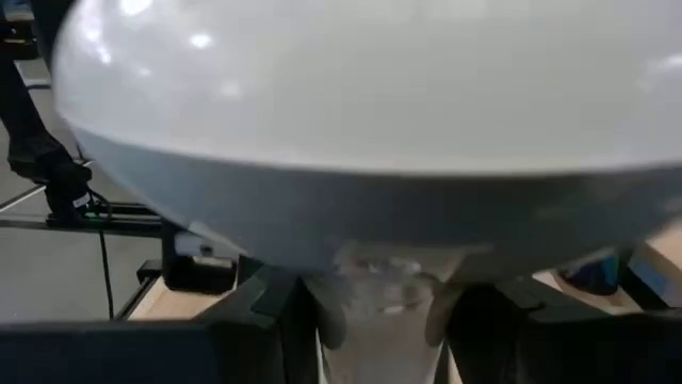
[request] Determine whether the spot at pixel (122,225) is positioned farther from the camera than the spot at pixel (519,166).
[reply] yes
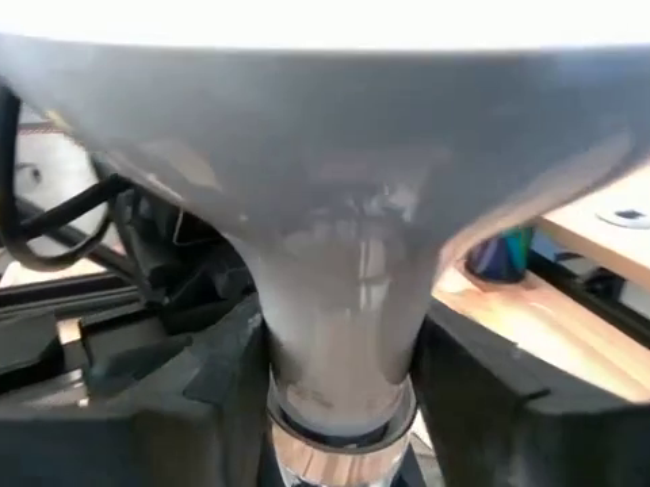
[request] Determine whether the spot at pixel (240,282) is positioned farther from the camera than the spot at pixel (255,417).
[reply] yes
